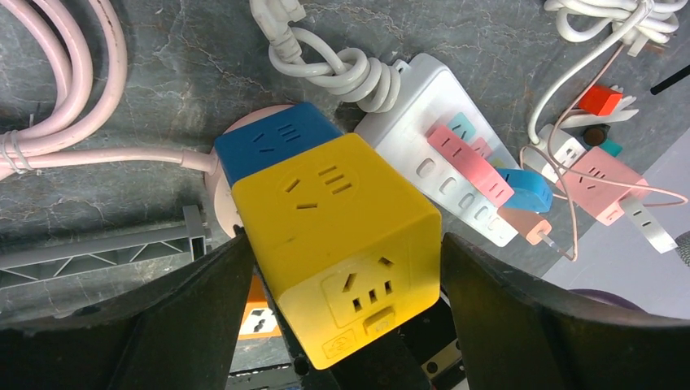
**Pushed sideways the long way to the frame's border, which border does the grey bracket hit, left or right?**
right

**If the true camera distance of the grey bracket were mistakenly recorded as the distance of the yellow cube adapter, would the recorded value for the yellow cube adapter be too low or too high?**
too high

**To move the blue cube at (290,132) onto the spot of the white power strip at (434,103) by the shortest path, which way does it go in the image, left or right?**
right

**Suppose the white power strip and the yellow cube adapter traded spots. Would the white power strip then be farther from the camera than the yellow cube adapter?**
no

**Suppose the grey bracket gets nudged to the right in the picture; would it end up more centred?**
yes

